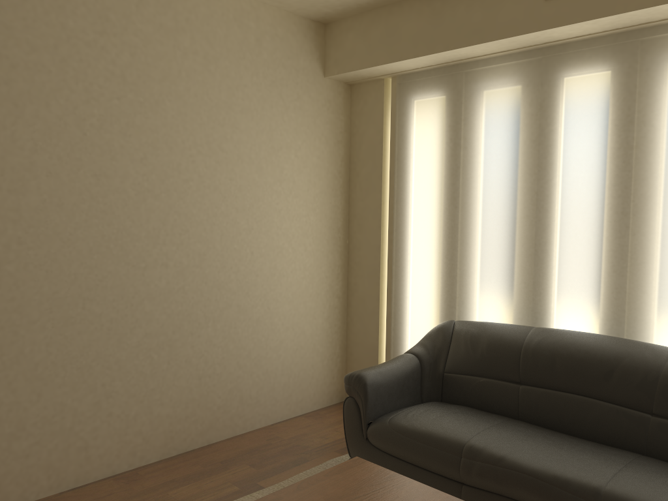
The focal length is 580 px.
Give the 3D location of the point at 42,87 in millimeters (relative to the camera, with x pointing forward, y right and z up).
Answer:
(3012, -1516, 847)

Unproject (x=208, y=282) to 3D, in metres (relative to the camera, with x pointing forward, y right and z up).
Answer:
(3.81, -0.83, -0.21)

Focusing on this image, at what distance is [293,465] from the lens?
11.8ft

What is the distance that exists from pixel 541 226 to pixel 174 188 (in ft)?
7.49

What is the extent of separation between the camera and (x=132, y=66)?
335 centimetres

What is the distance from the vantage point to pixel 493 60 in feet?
12.3

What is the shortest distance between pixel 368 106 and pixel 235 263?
1.65 m

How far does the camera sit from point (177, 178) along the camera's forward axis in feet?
11.8

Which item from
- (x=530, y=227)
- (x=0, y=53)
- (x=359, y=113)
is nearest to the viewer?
(x=0, y=53)

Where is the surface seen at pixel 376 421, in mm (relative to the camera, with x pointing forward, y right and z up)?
(3251, 236, -959)

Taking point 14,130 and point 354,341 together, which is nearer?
point 14,130

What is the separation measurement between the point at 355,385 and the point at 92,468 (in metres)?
1.58

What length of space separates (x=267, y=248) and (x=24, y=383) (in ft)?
5.74

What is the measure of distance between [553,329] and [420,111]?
1806 mm

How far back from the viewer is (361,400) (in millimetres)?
3279

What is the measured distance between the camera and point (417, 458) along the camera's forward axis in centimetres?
299

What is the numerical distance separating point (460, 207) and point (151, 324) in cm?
216

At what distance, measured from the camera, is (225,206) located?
387 cm

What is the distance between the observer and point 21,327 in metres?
3.01

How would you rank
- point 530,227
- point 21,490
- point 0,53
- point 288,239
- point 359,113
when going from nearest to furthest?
point 0,53 → point 21,490 → point 530,227 → point 288,239 → point 359,113

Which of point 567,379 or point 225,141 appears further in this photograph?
point 225,141

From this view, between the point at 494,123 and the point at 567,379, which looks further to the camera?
the point at 494,123

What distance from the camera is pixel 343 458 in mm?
3682
